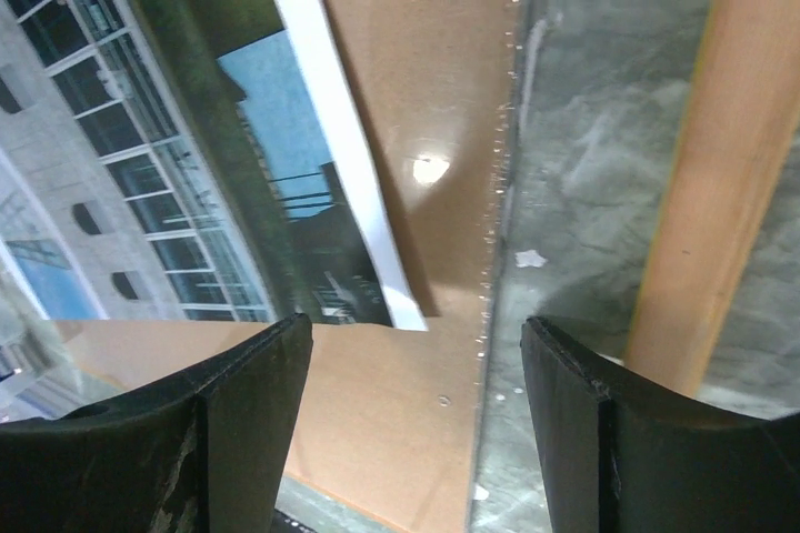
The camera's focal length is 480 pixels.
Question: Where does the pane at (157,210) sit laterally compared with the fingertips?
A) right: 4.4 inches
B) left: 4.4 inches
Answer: B)

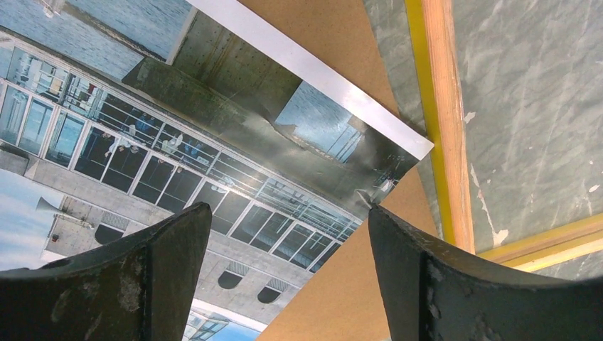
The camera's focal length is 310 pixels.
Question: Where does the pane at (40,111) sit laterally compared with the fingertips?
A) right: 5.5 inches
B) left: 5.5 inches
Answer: B)

